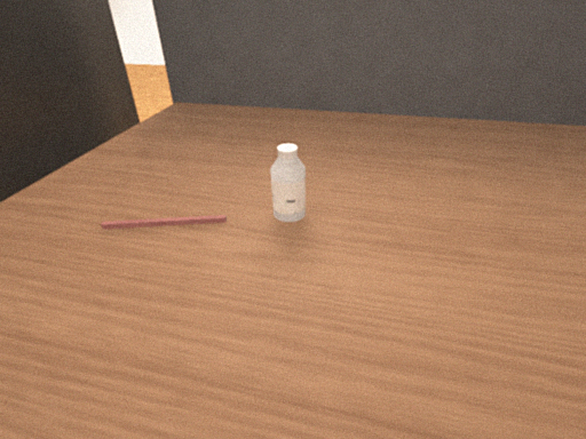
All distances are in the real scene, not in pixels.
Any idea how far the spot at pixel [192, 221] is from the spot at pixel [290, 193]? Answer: approximately 6.6 inches
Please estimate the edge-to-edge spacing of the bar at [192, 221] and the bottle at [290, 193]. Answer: approximately 3.1 inches
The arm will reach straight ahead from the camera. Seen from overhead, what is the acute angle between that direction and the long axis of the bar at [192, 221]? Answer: approximately 87°
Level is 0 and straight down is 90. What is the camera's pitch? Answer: approximately 34°
